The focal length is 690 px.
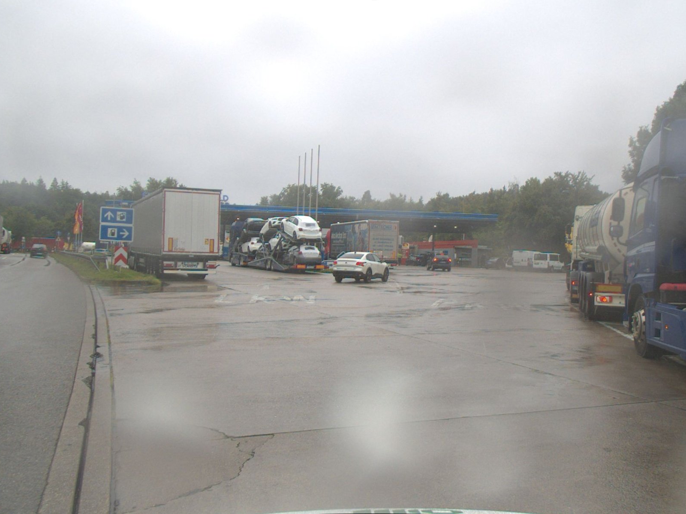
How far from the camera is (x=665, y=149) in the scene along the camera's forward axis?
10.2m

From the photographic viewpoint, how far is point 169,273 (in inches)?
1225

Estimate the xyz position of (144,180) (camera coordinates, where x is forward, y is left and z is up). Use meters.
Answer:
(33.52, 9.49, 3.50)

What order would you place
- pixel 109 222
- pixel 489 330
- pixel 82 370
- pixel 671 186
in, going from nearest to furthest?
pixel 82 370 < pixel 671 186 < pixel 489 330 < pixel 109 222

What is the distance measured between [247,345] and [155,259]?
20743mm

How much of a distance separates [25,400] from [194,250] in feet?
81.7

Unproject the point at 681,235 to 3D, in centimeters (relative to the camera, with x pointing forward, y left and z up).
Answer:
(1007, -503, 30)

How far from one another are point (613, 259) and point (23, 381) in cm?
1310

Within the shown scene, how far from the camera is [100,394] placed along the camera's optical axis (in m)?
7.18

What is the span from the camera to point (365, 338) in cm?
1201

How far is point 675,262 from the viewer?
33.3ft

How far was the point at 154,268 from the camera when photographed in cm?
3038

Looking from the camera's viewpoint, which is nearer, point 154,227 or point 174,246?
point 174,246

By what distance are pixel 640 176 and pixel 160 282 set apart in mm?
20758

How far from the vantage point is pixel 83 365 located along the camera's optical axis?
8849mm

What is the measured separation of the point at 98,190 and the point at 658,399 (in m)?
29.9

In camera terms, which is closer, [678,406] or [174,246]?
[678,406]

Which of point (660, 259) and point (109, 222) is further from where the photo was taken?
point (109, 222)

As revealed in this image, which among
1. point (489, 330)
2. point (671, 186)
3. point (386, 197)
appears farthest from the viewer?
point (386, 197)

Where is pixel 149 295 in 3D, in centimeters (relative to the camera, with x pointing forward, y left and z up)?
(3082, 848, -160)

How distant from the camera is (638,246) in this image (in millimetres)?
11281

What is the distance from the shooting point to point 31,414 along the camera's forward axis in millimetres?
6187

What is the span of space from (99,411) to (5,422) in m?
0.77
